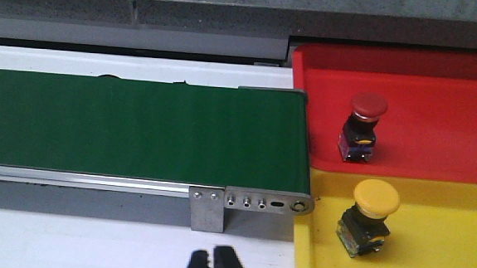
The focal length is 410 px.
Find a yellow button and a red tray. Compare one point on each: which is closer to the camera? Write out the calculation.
Yellow button: at (376, 197), depth ≈ 34.9 cm
Red tray: at (425, 133), depth ≈ 51.4 cm
Depths: 34.9 < 51.4
Closer: yellow button
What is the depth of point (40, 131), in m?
0.42
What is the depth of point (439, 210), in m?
0.43
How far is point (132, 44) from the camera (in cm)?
63.0
